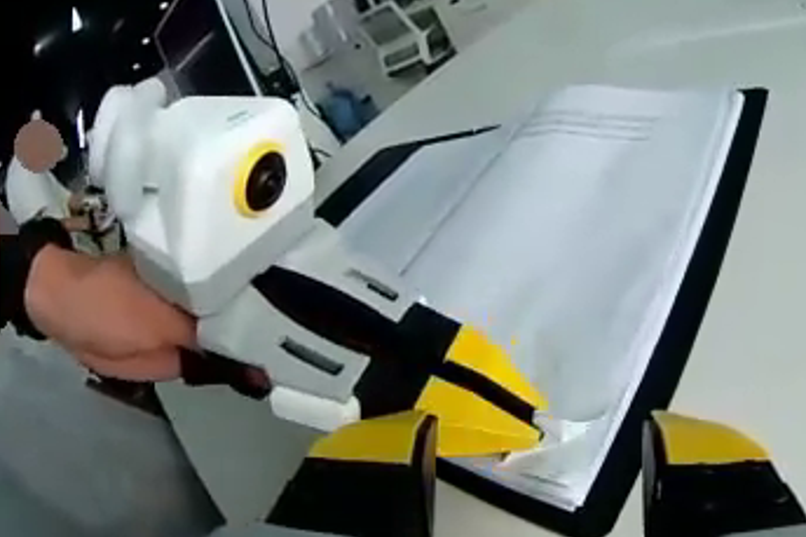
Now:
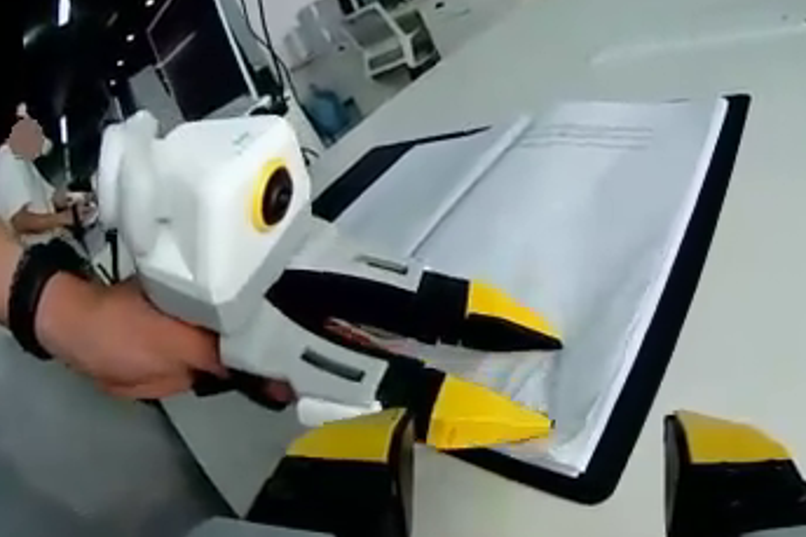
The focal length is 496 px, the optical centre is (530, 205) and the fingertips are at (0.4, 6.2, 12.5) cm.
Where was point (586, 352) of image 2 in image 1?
[592, 363]
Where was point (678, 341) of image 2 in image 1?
[693, 348]
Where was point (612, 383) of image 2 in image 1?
[620, 398]
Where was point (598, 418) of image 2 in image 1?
[602, 440]
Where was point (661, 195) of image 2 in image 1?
[673, 190]
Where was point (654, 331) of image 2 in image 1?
[668, 338]
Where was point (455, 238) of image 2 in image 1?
[459, 241]
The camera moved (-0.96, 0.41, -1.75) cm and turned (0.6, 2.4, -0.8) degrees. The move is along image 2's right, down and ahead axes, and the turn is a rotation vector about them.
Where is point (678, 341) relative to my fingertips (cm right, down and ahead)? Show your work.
Match in image 1: (693, 348)
Lens distortion: too large to triangulate
Estimated depth ≈ 20.4 cm
Right of the camera ≈ 6.4 cm
Down from the camera ≈ 5.9 cm
From the fingertips = (right, down, depth) - fingertips = (6.4, 5.9, 20.4) - (0.4, 6.2, 12.5) = (6.0, -0.3, 7.9) cm
Would closing now pinch that exact spot? no
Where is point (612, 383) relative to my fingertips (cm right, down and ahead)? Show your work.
Match in image 1: (620, 398)
Lens distortion: too large to triangulate
Estimated depth ≈ 19.1 cm
Right of the camera ≈ 3.3 cm
Down from the camera ≈ 7.2 cm
From the fingertips = (right, down, depth) - fingertips = (3.3, 7.2, 19.1) - (0.4, 6.2, 12.5) = (2.9, 1.0, 6.6) cm
Would closing now pinch that exact spot? no
